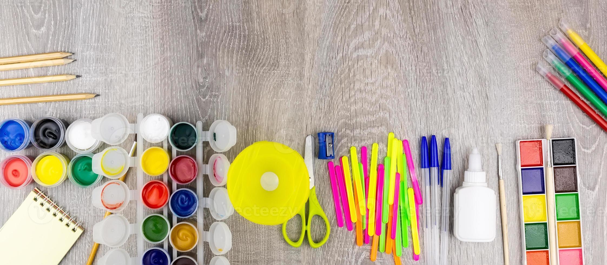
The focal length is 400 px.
- camera to the pink plastic stick near column 379, row 200 distance pls
(in mm) Answer in JSON.
- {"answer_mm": 452}
- From the camera, how far is the green plastic stick near column 386, row 191? (in mm) Answer in JSON.
- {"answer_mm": 453}
- Checking: how far is the plastic counting stick near column 357, row 181 from my camera right now? (in mm) Answer in JSON.
- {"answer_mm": 455}
- distance from camera to the green handled scissors? (in mm) Answer in JSON.
- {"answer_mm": 451}
